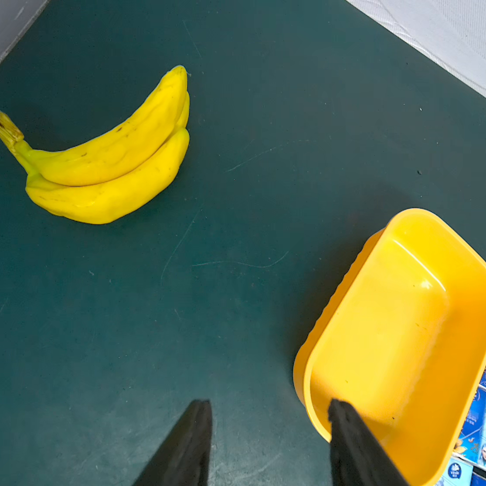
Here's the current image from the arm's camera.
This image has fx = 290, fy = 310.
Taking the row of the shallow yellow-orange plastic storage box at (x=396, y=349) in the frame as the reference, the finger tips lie below it.
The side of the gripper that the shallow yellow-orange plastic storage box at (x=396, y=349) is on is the right.
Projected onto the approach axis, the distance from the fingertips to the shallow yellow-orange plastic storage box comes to 19.6 cm.
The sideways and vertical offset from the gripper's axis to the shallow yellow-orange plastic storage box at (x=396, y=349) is 14.5 cm to the right and 15.8 cm down.
